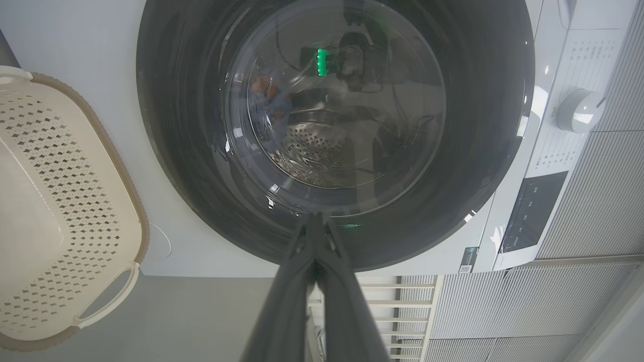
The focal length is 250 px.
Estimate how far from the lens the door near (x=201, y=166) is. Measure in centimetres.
Maybe 35.3 cm.
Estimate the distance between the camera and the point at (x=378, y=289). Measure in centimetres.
About 160.6 cm from the camera.
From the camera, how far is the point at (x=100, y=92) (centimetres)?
It's roughly 33.2 cm from the lens.
